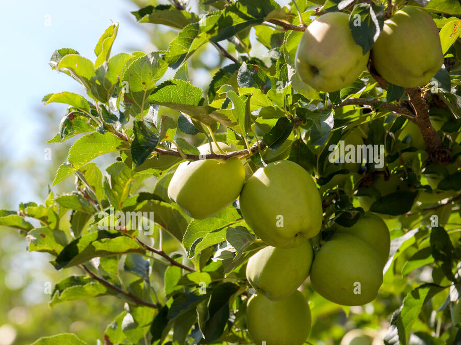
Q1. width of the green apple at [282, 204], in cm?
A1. 7.1

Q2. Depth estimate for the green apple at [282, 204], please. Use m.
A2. 0.619

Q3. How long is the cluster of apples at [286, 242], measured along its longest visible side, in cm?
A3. 19.8

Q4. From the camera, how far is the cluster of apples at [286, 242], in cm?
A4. 64.7

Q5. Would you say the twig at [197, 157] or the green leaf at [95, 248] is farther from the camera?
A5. green leaf

